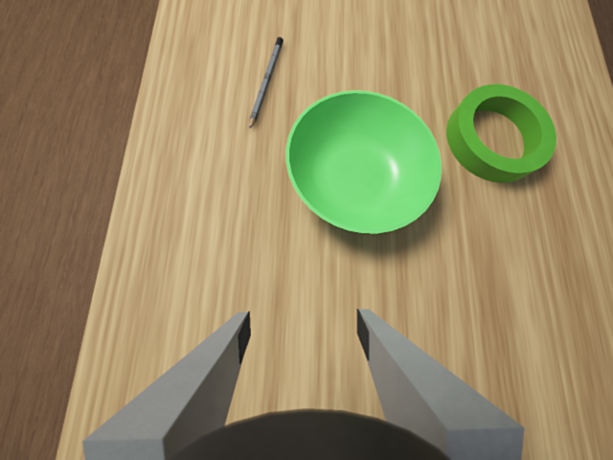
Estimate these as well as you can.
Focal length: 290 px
depth reading for the pencil at <265, 81>: 32.3 cm
depth reading for the point at <187, 137>: 30.6 cm
depth reading for the bowl at <363, 161>: 31.0 cm
depth reading for the point at <158, 169>: 29.4 cm
depth reading for the point at <40, 166>: 100.4 cm
